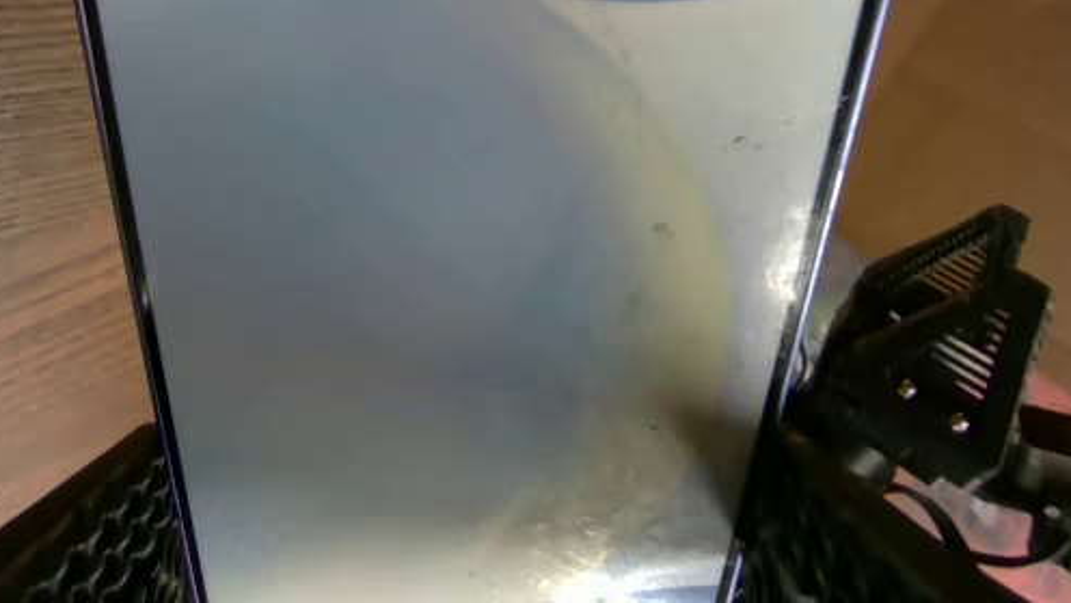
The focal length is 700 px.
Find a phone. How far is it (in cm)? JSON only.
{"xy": [480, 48], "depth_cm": 6.7}
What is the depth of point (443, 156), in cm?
7.1
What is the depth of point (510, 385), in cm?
8.2
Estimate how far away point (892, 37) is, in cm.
71.7
